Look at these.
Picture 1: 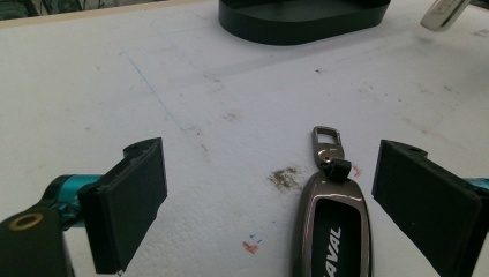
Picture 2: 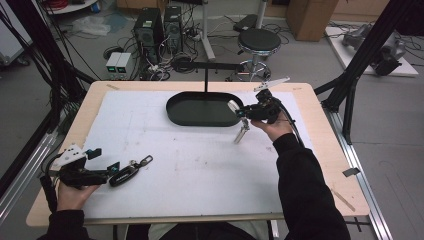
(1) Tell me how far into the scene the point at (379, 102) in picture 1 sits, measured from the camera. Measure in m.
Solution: About 0.251 m from the camera.
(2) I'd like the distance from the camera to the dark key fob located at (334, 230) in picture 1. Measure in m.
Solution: I'd say 0.141 m.
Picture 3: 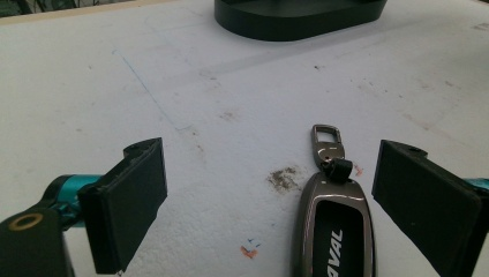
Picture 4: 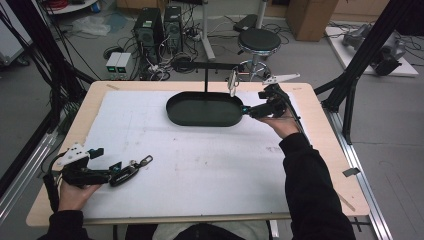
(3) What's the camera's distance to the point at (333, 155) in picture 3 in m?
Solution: Depth: 0.179 m.
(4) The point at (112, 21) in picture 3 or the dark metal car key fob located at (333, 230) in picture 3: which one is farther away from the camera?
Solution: The point at (112, 21) in picture 3, by depth.
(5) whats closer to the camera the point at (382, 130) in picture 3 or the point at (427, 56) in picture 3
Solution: The nearer one is the point at (382, 130) in picture 3.
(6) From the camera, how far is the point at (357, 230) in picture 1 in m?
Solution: About 0.138 m from the camera.
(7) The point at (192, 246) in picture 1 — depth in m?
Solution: 0.140 m from the camera.
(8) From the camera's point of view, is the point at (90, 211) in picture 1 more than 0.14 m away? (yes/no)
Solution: no
